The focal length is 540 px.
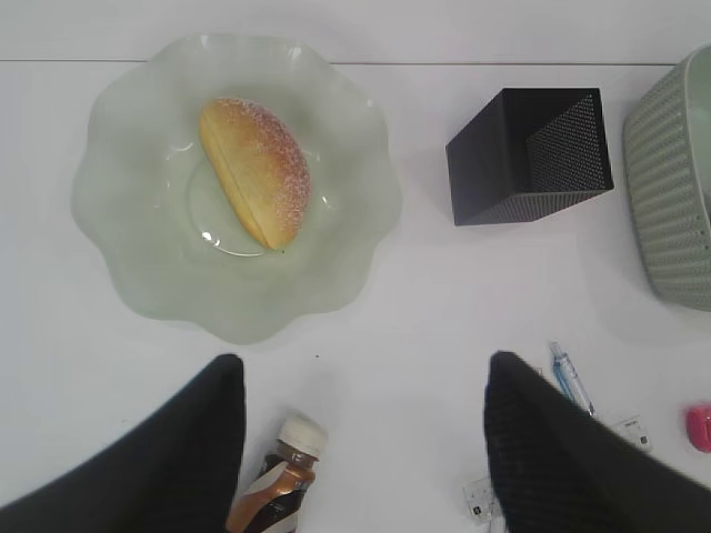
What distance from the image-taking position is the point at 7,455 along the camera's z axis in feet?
1.22

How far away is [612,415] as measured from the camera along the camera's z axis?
45.4 cm

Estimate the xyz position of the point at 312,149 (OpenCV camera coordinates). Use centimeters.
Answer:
(-3.5, -8.0, 44.0)

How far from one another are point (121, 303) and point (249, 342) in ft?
0.36

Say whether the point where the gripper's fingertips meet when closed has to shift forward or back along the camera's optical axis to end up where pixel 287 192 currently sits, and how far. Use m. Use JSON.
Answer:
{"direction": "forward", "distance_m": 0.253}

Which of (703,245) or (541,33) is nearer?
(703,245)

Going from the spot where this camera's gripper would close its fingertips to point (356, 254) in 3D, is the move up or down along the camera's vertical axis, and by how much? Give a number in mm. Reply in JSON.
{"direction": "up", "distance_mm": 27}

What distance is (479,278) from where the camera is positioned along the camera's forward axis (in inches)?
17.88

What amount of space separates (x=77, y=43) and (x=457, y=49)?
1.020 feet

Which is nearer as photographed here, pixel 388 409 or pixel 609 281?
pixel 388 409

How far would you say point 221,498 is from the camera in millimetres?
102

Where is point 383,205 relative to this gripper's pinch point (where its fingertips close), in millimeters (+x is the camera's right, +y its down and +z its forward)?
(18, -63, 280)

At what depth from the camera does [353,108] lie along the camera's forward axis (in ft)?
1.34

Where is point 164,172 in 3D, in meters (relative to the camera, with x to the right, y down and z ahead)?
(-0.144, -0.057, 0.413)

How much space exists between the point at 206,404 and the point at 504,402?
56mm

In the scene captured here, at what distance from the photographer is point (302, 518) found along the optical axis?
39.8cm

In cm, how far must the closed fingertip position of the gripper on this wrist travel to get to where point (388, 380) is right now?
31.4

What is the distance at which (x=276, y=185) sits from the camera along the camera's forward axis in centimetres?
37.1

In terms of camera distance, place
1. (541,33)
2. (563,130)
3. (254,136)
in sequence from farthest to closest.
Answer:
(541,33) → (563,130) → (254,136)

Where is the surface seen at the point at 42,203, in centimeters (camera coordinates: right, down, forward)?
(-22.9, -3.3, 40.4)

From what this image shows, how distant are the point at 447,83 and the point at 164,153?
0.24 metres

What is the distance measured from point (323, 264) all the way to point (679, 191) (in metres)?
0.27

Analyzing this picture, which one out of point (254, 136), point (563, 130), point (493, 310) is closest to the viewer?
point (254, 136)

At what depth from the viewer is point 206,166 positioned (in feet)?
1.39

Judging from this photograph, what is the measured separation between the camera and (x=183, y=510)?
0.08 m

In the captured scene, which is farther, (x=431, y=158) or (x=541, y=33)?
(x=541, y=33)

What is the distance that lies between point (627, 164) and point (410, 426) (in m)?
0.30
